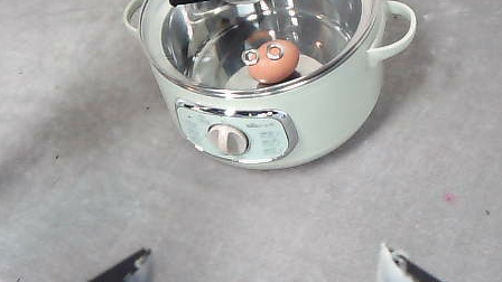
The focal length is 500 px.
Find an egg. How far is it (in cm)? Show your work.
Location: (275, 62)
Opposite edges: (248, 73), (298, 50)
Size in the image = √((298 − 248)² + (73 − 50)²) = 55 px
Actual size ≈ 6.0 cm
Depth = focal length × actual size ÷ size in the image = 500 × 6.0 ÷ 55 = 54.5 cm
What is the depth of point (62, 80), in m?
0.68
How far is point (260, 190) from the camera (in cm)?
53.9
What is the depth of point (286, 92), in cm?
43.7
